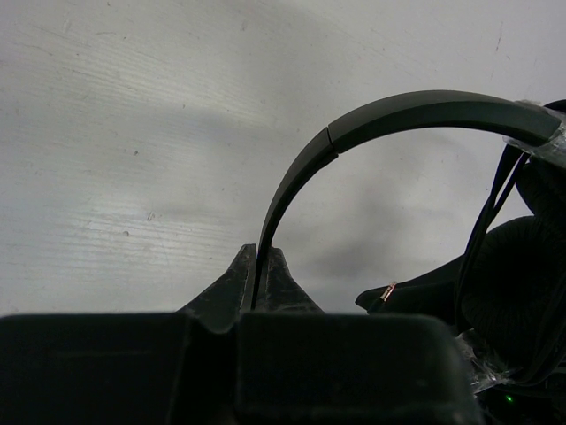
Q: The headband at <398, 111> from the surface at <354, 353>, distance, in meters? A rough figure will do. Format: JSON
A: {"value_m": 0.08}
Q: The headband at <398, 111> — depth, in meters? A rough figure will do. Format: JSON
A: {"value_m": 0.10}
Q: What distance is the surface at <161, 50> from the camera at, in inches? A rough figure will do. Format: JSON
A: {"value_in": 9}
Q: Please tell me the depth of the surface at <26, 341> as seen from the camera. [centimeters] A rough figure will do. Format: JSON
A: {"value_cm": 3}
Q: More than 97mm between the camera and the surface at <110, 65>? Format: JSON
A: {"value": true}
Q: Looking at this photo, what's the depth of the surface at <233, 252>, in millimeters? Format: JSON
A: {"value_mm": 292}
